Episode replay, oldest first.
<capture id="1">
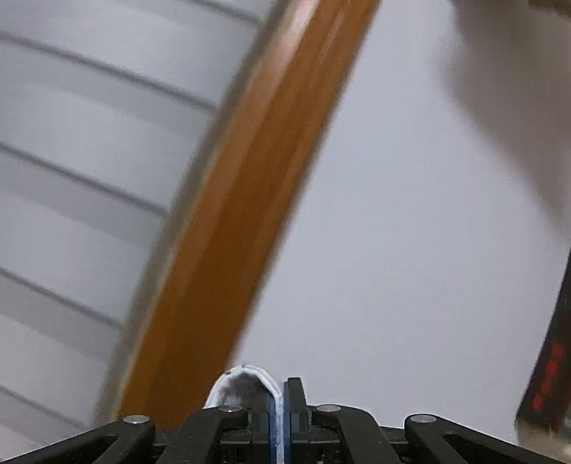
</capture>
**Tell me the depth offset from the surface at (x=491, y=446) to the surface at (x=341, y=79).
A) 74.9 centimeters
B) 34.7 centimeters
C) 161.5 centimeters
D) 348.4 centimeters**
B

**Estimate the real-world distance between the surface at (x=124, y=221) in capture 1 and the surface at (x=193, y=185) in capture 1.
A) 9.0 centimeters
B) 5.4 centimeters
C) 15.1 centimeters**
A

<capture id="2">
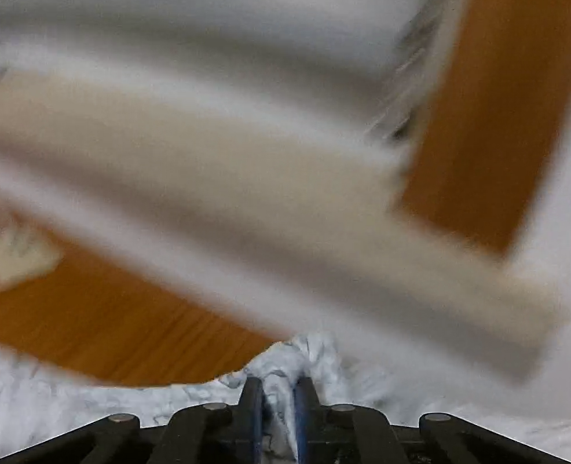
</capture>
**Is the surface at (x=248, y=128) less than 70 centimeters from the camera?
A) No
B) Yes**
B

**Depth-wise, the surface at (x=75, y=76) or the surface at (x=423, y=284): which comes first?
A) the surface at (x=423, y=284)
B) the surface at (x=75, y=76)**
A

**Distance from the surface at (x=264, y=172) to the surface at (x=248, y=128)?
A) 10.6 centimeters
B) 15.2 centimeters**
A

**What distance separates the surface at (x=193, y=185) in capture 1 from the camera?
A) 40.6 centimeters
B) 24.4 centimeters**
A

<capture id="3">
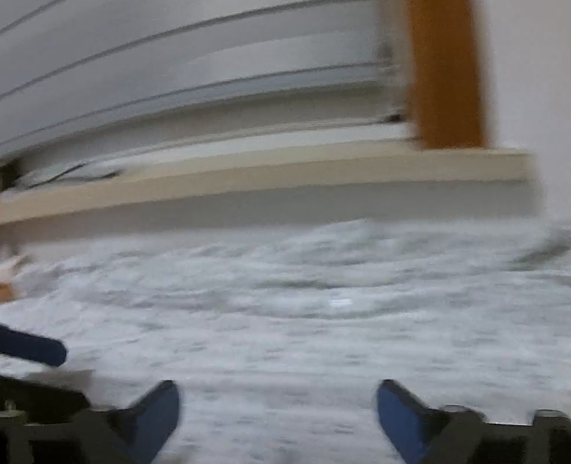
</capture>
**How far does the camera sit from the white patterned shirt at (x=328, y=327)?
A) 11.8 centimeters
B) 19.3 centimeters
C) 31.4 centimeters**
C

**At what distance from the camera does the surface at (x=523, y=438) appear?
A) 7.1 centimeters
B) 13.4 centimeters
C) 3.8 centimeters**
A

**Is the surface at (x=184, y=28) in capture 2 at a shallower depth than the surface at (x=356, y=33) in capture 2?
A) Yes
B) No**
B

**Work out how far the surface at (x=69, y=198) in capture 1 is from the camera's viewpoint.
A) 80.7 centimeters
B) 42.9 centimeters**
B

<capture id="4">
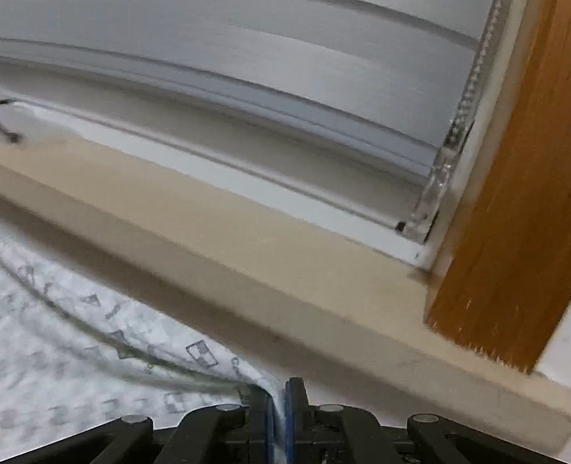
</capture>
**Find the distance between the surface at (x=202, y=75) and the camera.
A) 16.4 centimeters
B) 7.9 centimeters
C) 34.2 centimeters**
C

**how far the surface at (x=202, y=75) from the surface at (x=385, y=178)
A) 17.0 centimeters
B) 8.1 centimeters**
A

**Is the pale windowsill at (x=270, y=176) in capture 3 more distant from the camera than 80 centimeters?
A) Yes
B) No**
B

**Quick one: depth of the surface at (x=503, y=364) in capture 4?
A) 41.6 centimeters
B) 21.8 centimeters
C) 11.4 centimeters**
B

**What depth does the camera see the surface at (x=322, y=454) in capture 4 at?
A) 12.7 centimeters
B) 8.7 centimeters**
B

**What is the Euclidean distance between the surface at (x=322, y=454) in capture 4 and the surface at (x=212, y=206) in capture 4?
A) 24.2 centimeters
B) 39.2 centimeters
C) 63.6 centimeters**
A

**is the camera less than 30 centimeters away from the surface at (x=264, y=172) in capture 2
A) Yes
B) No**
A

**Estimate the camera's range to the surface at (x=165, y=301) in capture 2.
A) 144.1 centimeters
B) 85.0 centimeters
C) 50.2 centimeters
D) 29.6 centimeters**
D

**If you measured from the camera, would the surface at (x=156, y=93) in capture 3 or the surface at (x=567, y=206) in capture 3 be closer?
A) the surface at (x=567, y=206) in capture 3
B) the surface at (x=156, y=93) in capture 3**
A

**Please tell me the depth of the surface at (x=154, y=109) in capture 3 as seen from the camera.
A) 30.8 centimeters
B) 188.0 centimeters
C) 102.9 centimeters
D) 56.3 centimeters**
D

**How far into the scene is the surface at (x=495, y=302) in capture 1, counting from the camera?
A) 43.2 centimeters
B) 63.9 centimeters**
A

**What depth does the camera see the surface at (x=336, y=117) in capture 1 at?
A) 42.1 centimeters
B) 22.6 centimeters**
A

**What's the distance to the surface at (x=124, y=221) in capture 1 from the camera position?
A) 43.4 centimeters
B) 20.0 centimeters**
A

